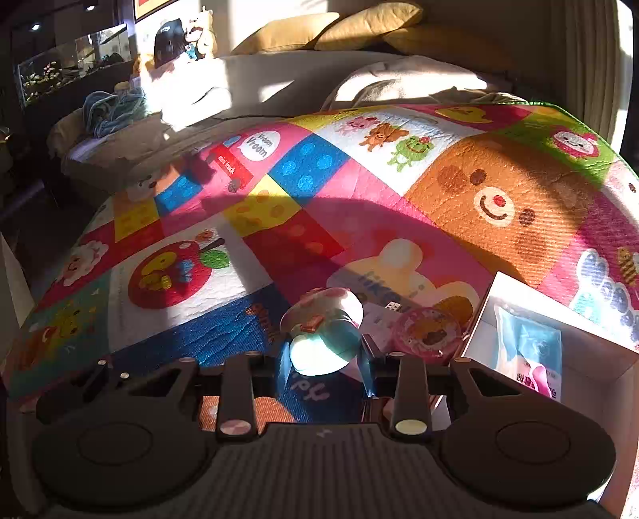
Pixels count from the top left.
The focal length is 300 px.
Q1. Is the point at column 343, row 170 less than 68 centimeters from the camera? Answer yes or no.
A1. Yes

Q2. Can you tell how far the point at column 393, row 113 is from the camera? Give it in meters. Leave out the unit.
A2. 0.441

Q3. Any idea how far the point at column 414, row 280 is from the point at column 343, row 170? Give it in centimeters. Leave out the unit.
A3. 18.1

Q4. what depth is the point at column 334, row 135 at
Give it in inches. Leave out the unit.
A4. 16.5

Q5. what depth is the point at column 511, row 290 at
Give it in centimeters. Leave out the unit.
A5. 23.1

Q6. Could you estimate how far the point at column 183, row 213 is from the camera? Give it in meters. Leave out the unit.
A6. 0.470

